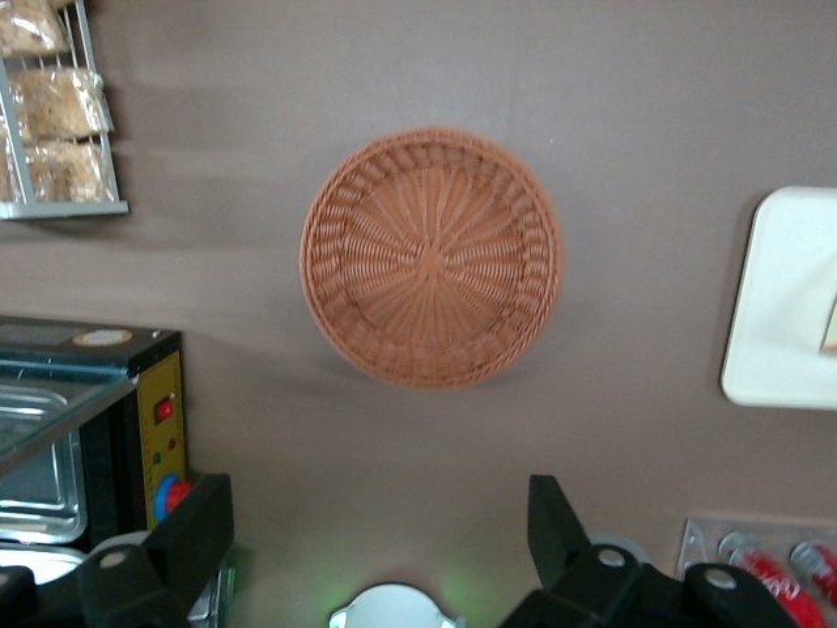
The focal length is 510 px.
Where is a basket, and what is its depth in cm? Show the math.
Position in the image: (432, 255)
Opposite edges: (301, 257), (563, 257)
Apparent size = 563 − 301 = 262 px
Real size ≈ 29.1 cm
Depth = focal length × real size ÷ apparent size = 510 × 29.1 ÷ 262 = 56.6 cm
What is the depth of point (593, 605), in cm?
8.7
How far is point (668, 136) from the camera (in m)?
0.57
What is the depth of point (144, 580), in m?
0.10
